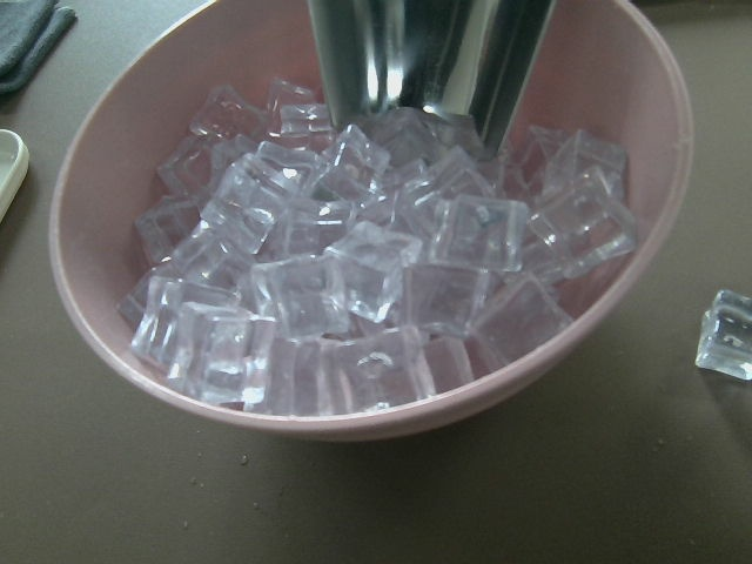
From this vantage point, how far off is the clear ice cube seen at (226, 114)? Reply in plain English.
The image puts the clear ice cube seen at (226, 114) at a depth of 23.7 cm.
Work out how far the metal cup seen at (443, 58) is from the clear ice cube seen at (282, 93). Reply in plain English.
As the crow flies, the metal cup seen at (443, 58) to the clear ice cube seen at (282, 93) is 7.8 cm.
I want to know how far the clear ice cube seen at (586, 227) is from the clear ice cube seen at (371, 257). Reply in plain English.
The actual distance between the clear ice cube seen at (586, 227) and the clear ice cube seen at (371, 257) is close to 6.9 cm.
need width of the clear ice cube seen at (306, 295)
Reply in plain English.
To fit around the clear ice cube seen at (306, 295), the fingers should spread 3.0 cm.
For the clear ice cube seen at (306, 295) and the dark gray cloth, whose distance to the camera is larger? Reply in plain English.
Given the clear ice cube seen at (306, 295) and the dark gray cloth, the farther one from the lens is the dark gray cloth.
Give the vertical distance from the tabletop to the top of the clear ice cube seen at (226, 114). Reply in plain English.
Measured up from the tabletop, the highest point of the clear ice cube seen at (226, 114) is at 6.9 cm.
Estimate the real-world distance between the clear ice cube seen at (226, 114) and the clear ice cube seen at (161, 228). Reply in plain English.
Taking depth into account, the clear ice cube seen at (226, 114) and the clear ice cube seen at (161, 228) are 5.8 cm apart.
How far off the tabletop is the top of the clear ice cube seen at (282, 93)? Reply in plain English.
Measured up from the tabletop, the highest point of the clear ice cube seen at (282, 93) is at 6.3 cm.
